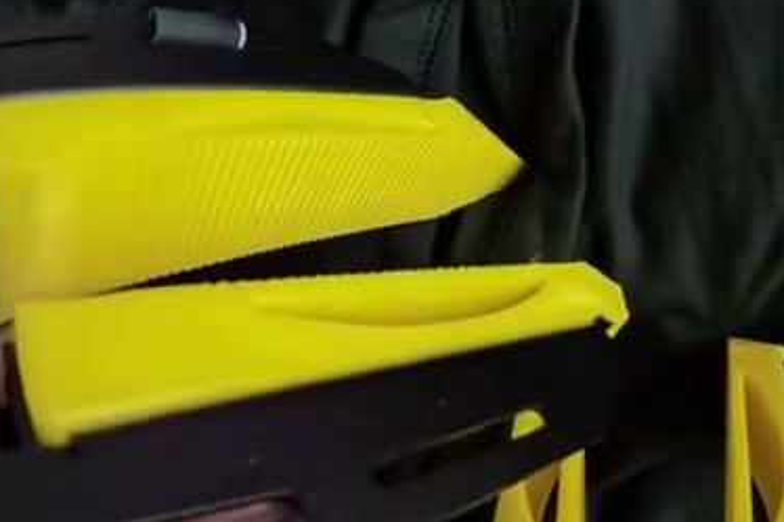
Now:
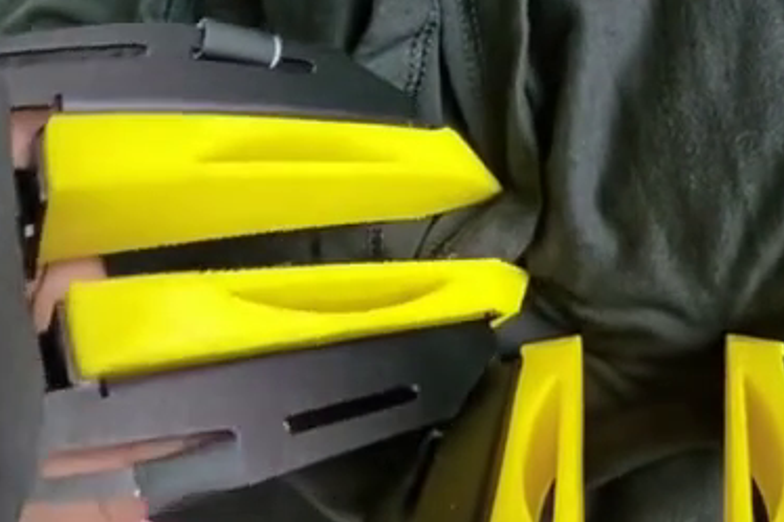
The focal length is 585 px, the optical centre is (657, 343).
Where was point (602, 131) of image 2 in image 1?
[638, 131]
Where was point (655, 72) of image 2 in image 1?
[692, 77]
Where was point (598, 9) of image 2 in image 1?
[631, 6]
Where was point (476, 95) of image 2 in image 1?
[506, 67]
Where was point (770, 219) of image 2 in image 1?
out of view
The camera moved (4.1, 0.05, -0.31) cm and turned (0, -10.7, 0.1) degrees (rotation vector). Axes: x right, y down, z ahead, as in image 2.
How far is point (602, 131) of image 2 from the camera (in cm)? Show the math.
In image 1: (638, 131)
Lens distortion: too large to triangulate
Estimated depth ≈ 16.4 cm
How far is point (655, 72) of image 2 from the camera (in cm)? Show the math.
In image 1: (692, 77)
Lens distortion: too large to triangulate
Estimated depth ≈ 16.1 cm
